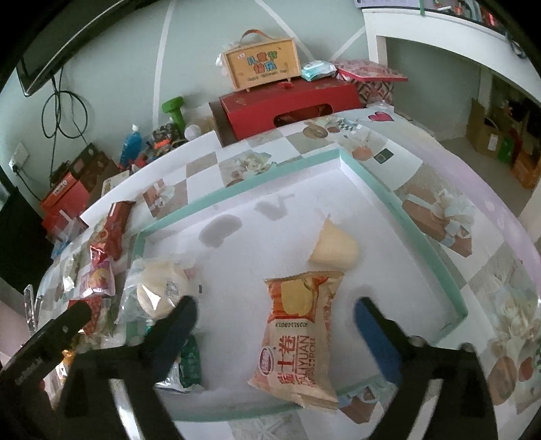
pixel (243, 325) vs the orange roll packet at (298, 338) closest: the orange roll packet at (298, 338)
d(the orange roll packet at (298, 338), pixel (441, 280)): 0.12 meters
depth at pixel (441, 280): 0.13 meters
